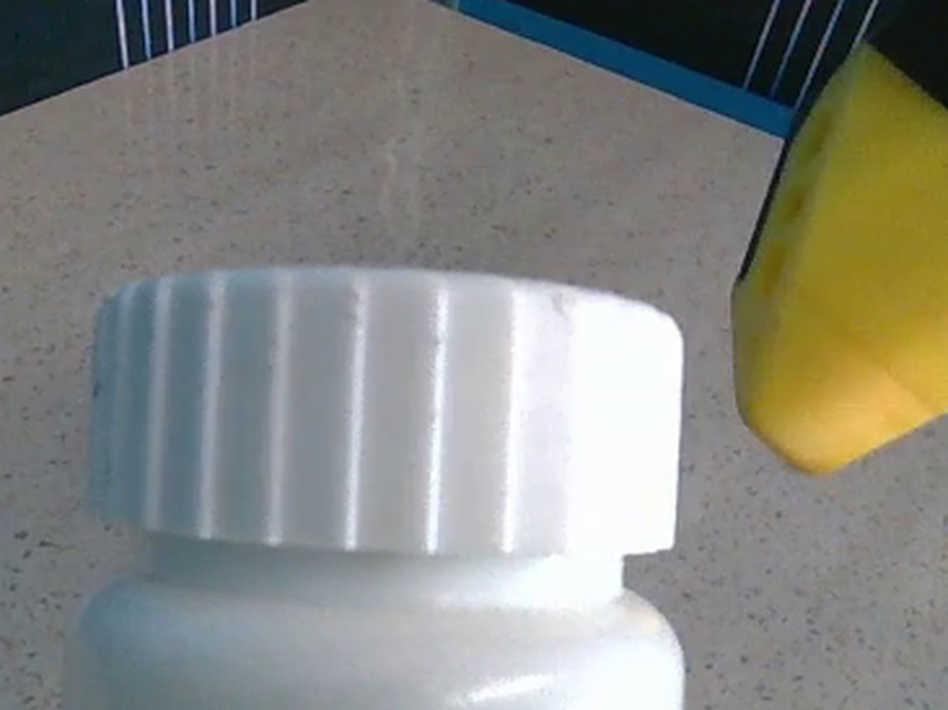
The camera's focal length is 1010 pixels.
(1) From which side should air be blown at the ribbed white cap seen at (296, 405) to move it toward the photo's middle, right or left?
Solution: Left.
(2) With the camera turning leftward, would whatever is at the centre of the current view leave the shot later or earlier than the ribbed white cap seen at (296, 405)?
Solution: Earlier.
